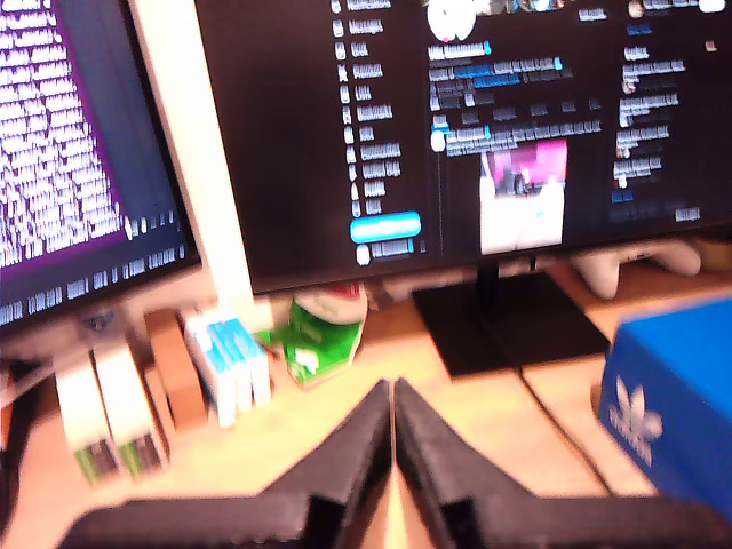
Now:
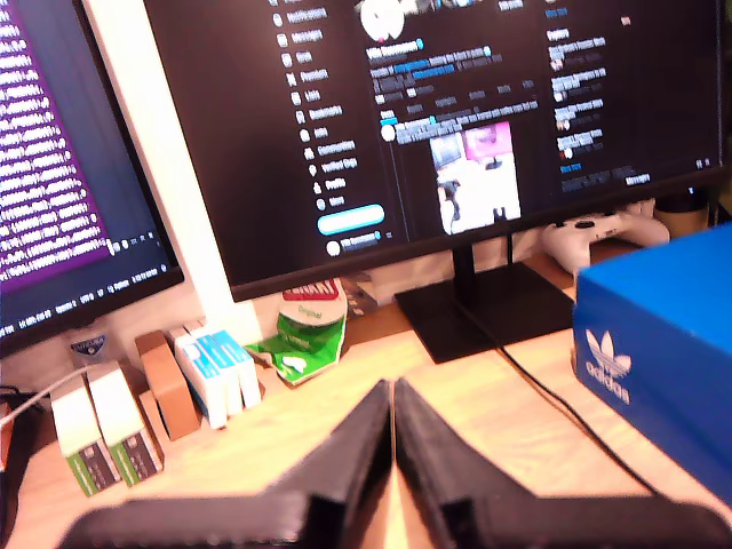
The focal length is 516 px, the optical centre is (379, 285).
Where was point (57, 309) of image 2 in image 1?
[69, 294]
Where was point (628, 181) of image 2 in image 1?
[677, 216]
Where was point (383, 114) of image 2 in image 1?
[436, 122]
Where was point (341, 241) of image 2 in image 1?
[372, 249]
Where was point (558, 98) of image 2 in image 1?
[623, 124]
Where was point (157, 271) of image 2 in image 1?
[174, 257]
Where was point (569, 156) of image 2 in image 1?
[622, 185]
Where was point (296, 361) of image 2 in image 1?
[309, 360]
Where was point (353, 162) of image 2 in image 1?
[397, 170]
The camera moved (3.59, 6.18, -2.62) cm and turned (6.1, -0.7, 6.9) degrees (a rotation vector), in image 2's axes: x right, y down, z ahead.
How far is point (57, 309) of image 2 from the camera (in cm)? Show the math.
Match in image 1: (69, 294)
Lens distortion: small
With the camera's turn undone = (69, 294) rotated by (-6.1, 0.7, -6.9) degrees = (81, 386)
Disparity in y = 386 - 309 = 77 px
Pixels from centre = 386 - 285 = 101 px
Depth = (focal length * move down - pixels from centre * move ahead) / disparity = (516 * 6.18 - 101 * (-2.62)) / 77 = (3188.88 - (-264.62)) / 77 = 3453.5 / 77 = 44.9 cm
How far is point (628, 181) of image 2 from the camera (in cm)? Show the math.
Match in image 1: (677, 216)
Lens distortion: small
With the camera's turn undone = (677, 216) rotated by (-6.1, 0.7, -6.9) degrees = (675, 236)
Disparity in y = 236 - 181 = 55 px
Pixels from centre = 236 - 285 = -49 px
Depth = (focal length * move down - pixels from centre * move ahead) / disparity = (516 * 6.18 - (-49) * (-2.62)) / 55 = (3188.88 - 128.38) / 55 = 3060.5 / 55 = 55.6 cm
